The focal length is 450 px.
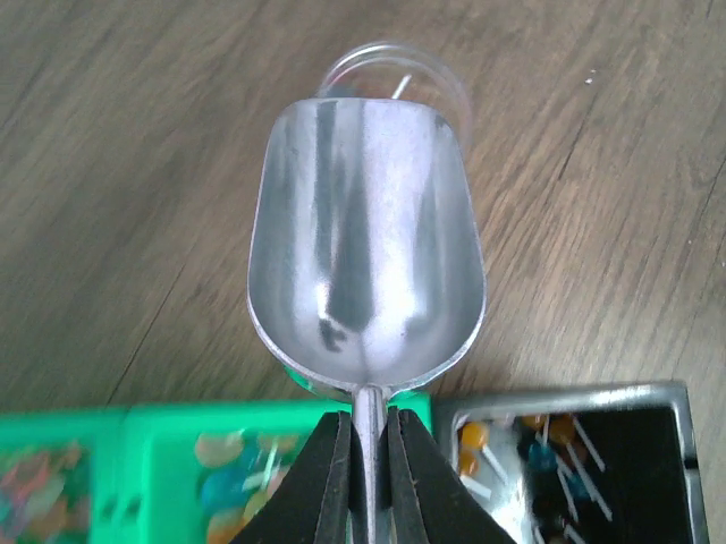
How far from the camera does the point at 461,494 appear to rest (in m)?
0.06

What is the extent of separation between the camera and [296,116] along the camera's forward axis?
14.3 centimetres

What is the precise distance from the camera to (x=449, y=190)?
12.9 centimetres

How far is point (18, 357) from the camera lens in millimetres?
241

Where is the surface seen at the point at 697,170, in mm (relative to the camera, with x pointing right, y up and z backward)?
(235, 75, -314)

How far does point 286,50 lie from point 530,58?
170mm

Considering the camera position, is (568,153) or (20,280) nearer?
(20,280)

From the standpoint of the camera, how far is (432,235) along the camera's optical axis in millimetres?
123

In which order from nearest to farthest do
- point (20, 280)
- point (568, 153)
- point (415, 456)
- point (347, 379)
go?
point (415, 456) → point (347, 379) → point (20, 280) → point (568, 153)

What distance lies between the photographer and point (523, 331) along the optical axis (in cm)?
27.8

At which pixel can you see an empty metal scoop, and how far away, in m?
(364,244), 0.122 m

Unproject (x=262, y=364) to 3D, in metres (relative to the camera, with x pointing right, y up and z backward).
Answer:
(-0.060, -0.051, -0.256)

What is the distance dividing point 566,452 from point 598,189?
0.568ft

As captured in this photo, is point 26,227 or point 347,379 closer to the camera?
point 347,379

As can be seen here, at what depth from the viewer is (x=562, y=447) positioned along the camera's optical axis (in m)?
0.26

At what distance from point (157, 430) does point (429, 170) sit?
0.457ft

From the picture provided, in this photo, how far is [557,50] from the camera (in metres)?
0.32

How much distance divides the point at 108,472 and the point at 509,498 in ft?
0.69
